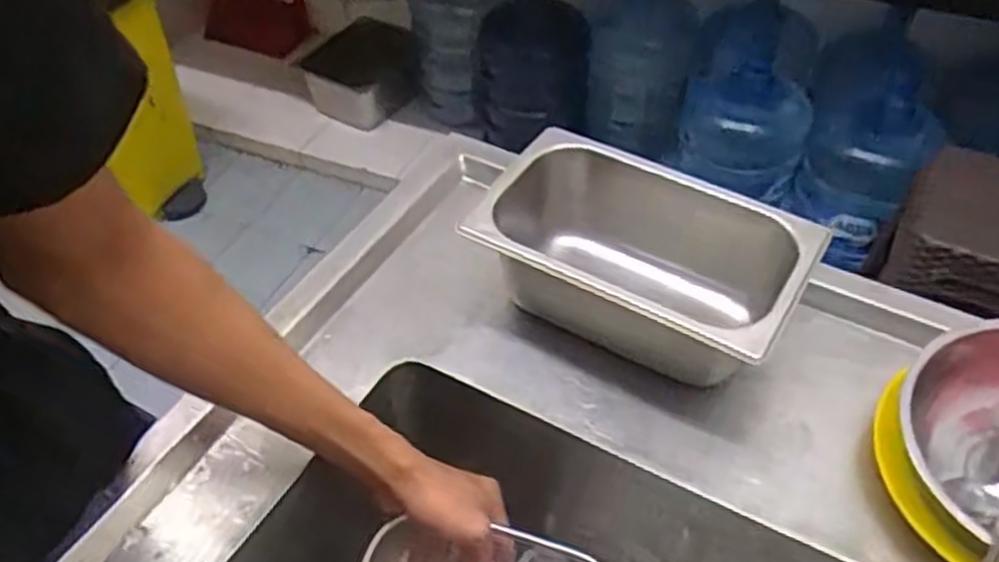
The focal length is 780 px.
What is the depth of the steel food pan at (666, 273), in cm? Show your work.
Endpoints: (484, 197), (789, 318)
Actual size ≈ 27.7 cm
Size in the image = √((789 − 484)² + (318 − 197)²) = 328 px
Distance = focal length × actual size / size in the image = 780 × 27.7 / 328 = 65.9 cm
